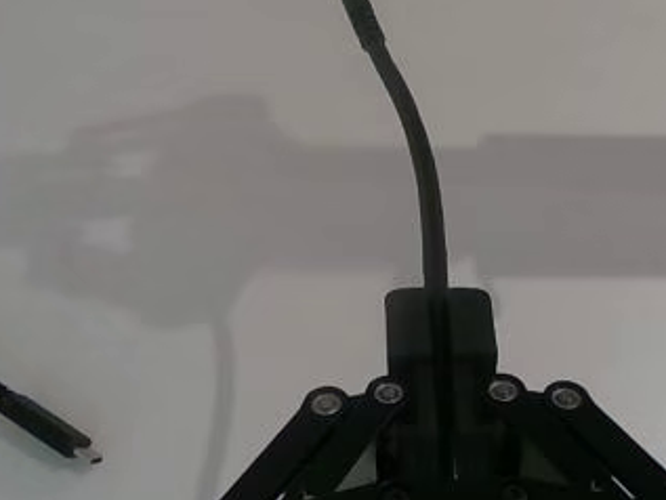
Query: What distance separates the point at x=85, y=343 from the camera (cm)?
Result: Approximately 27.8 centimetres.
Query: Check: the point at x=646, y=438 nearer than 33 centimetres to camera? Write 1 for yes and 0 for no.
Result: 1
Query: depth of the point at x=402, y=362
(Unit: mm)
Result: 157 millimetres.
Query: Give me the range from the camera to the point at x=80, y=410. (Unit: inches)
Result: I'd estimate 10.5 inches.
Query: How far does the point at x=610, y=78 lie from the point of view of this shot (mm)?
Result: About 339 millimetres.
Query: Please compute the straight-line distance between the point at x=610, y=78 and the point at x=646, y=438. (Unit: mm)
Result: About 156 millimetres, straight-line.
